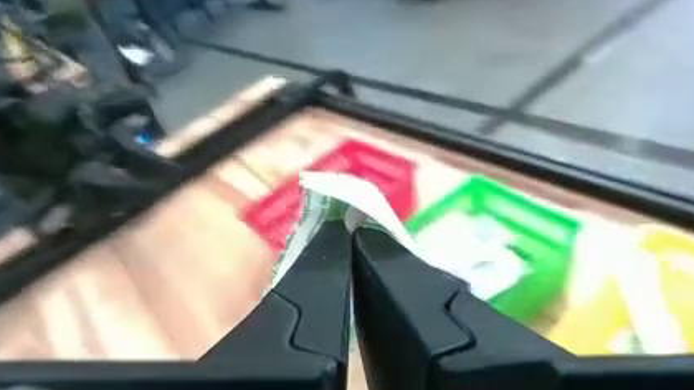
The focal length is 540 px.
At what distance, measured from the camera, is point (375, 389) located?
0.292 ft

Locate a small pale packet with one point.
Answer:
(344, 200)

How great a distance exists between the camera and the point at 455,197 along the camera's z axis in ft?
1.51

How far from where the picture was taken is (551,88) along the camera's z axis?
2.26 metres

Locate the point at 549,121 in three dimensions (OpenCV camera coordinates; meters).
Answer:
(0.768, -0.283, 2.087)

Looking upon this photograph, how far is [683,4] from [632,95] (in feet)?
2.70

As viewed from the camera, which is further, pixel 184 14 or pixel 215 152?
pixel 184 14

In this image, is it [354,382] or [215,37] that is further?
[215,37]

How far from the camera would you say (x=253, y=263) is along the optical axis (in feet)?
1.82

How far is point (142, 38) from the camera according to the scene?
150.64 inches

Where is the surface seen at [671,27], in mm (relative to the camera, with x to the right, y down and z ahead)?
(1393, -723, 2350)

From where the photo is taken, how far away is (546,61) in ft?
8.07

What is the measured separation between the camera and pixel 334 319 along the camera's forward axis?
0.07 metres

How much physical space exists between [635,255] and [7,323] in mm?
635

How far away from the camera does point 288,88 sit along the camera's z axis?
0.86m

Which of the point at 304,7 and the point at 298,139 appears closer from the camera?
the point at 298,139

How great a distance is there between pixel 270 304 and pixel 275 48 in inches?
149.97

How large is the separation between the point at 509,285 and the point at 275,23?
4121 mm
